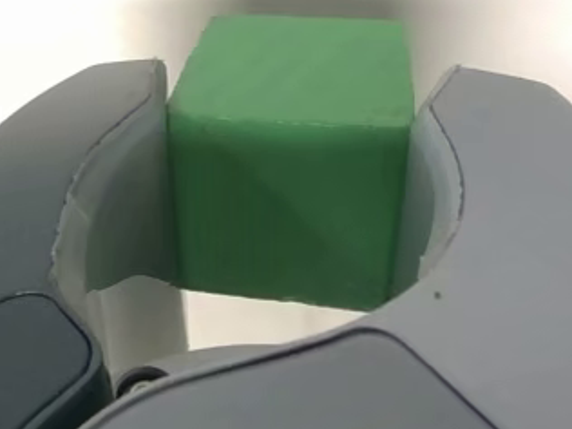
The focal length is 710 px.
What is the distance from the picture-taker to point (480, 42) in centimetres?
21.5

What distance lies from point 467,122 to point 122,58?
146mm

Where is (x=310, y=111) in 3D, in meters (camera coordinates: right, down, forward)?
(0.004, -0.016, 0.108)

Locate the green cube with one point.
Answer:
(292,163)

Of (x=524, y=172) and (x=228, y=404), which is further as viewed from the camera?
(x=524, y=172)

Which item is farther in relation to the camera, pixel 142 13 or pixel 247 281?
pixel 142 13

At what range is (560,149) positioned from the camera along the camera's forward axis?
88 millimetres

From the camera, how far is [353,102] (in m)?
0.11

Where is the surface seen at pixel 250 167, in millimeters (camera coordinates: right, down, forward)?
(-6, -7, 110)

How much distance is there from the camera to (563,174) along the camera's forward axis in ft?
0.28

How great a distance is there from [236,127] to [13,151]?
3.3cm

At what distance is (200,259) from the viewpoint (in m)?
0.12

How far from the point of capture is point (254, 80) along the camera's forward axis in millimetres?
114

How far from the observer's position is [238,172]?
0.364 ft

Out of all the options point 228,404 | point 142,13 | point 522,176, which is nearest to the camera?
point 228,404

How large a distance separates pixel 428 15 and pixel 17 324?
0.556 feet

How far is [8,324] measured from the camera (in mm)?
70

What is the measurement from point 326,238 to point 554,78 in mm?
136
